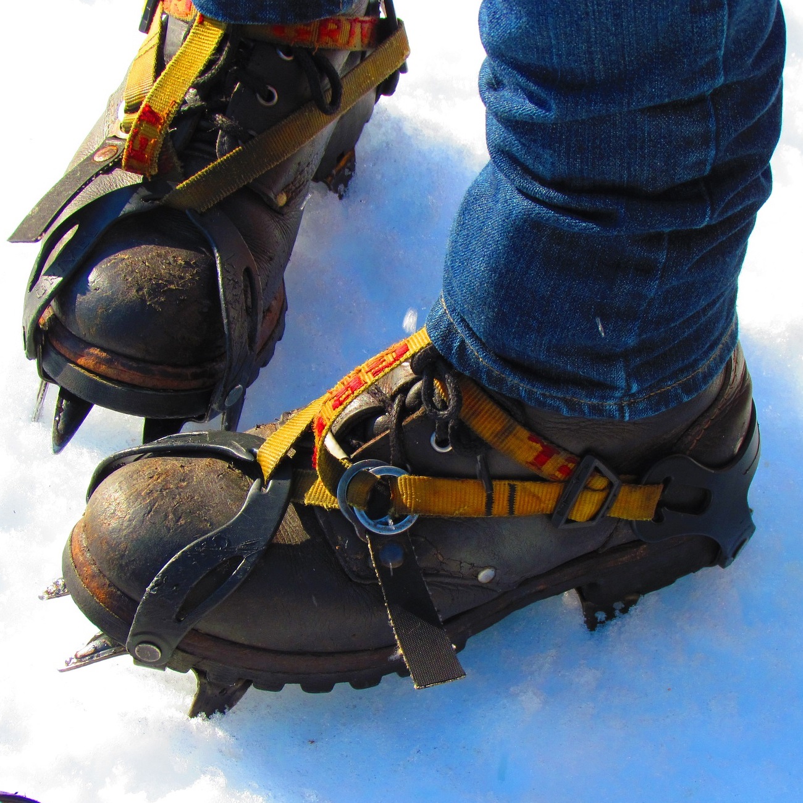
what is the distance from camera to the metal ring located at (361, 514) minus the distance to the surface at (745, 61)
Answer:
3.8 inches.
depth of the boot toe cap located at (147, 293)
Answer:
The boot toe cap located at (147, 293) sits about 25.2 inches away.
depth of the leather hiking boot located at (400, 527)
Answer:
It's about 22.5 inches away.
From the camera, how far is the boot sole located at (382, 661)?
Answer:
Maybe 23.6 inches.
Depth to the worn leather boot upper located at (328, 546), please.
Answer:
The worn leather boot upper located at (328, 546) sits about 23.1 inches away.
